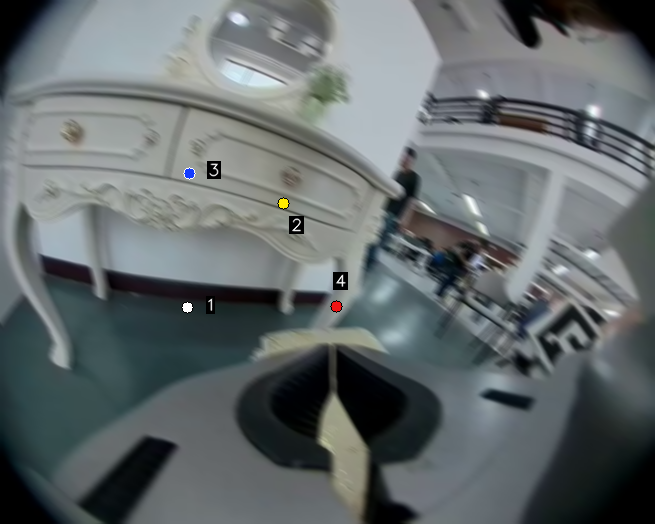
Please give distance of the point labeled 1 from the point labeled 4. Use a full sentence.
The straight-line distance between the point labeled 1 and the point labeled 4 is 28.5 inches.
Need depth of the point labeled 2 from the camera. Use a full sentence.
In camera coordinates, the point labeled 2 has a depth of 11.6 inches.
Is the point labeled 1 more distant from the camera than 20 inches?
yes
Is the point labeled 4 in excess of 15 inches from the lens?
yes
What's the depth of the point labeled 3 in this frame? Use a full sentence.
Looking through the camera, the point labeled 3 is about 8.2 inches away.
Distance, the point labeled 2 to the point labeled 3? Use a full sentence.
A straight line from the point labeled 2 to the point labeled 3 would be 6.8 inches long.
